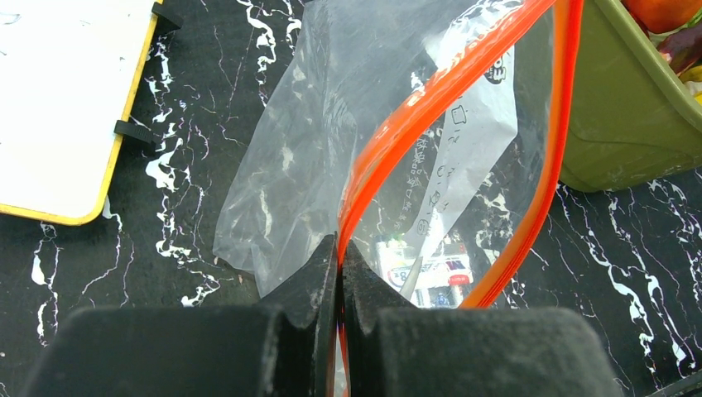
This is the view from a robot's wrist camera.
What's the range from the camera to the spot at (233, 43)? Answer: 41.6 centimeters
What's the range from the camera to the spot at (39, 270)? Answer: 30.2 centimeters
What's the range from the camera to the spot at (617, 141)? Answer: 35.0 centimeters
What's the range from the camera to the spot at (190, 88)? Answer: 38.7 centimeters
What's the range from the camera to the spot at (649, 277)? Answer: 42.4 centimeters
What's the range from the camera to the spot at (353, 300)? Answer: 8.4 centimeters
